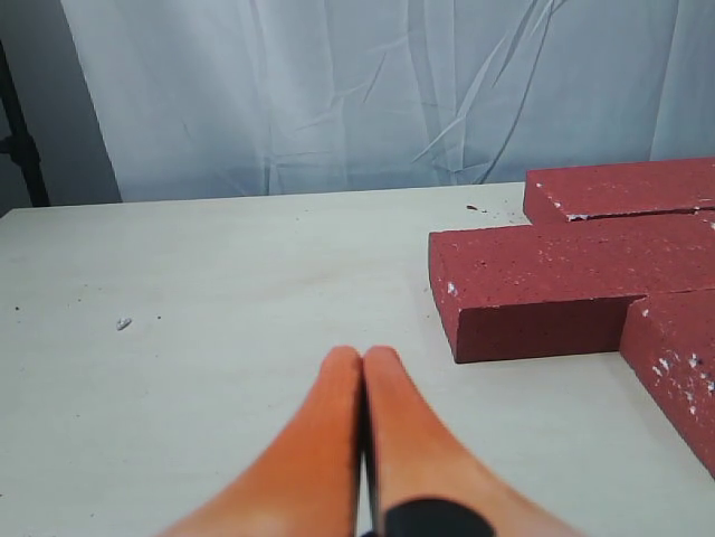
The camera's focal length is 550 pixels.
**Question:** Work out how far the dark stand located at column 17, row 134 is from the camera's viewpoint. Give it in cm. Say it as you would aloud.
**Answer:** Seventy centimetres.

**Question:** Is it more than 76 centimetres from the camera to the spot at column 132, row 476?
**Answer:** No.

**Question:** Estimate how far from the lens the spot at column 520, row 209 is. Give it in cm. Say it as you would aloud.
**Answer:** Sixty-two centimetres.

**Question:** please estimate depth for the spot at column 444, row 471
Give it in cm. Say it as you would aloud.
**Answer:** Seven centimetres.

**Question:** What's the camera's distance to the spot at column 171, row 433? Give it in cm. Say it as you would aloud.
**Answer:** Thirty-six centimetres.

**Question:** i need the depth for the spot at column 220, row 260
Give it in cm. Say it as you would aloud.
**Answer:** Fifty-six centimetres.

